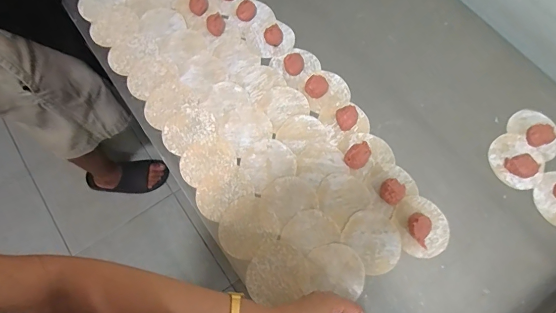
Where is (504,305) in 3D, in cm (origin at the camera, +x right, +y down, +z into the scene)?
(30.3, 19.9, 49.0)

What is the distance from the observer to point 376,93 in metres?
0.603

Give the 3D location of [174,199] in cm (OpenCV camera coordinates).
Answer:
(-38.0, 15.9, 134.7)

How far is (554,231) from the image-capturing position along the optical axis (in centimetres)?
52.6

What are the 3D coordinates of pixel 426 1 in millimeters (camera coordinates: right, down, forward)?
(261, -272, 643)

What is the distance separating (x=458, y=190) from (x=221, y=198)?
34.9cm

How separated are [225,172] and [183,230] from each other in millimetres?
865

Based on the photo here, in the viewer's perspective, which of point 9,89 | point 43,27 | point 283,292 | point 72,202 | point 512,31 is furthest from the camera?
point 72,202

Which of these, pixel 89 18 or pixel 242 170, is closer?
pixel 242 170

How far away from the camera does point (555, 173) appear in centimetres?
55.2

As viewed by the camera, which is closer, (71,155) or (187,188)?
(187,188)

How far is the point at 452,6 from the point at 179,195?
1043mm

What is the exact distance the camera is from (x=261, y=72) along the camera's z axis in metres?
0.616

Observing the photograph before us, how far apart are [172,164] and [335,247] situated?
0.270 m

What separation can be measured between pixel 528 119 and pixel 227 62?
0.499m

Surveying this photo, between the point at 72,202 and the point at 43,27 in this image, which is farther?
the point at 72,202

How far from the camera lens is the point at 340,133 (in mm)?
574

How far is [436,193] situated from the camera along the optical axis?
540mm

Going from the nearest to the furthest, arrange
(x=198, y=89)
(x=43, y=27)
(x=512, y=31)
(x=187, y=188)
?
(x=187, y=188), (x=198, y=89), (x=512, y=31), (x=43, y=27)

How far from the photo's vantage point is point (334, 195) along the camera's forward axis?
0.537 m

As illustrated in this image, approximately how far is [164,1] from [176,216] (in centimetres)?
85.6

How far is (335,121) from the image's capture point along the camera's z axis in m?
0.581

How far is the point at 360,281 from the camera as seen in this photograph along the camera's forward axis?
0.493 m
